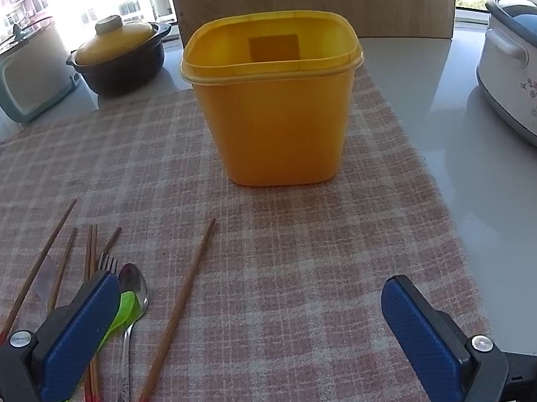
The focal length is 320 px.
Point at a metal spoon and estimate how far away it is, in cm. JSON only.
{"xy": [132, 279], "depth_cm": 25.8}
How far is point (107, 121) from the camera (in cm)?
45.3
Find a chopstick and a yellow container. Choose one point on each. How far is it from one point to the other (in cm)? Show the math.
Chopstick: pixel (163, 347), depth: about 22.5 cm
Yellow container: pixel (272, 79), depth: about 21.2 cm
Gap in the image plane: about 22.1 cm
Depth gap = 22.5 - 21.2 = 1.3 cm
Straight-line distance = sqrt(gap in the image plane^2 + depth gap^2) = sqrt(22.1^2 + 1.3^2) = 22.1 cm
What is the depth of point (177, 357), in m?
0.220
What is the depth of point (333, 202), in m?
0.300
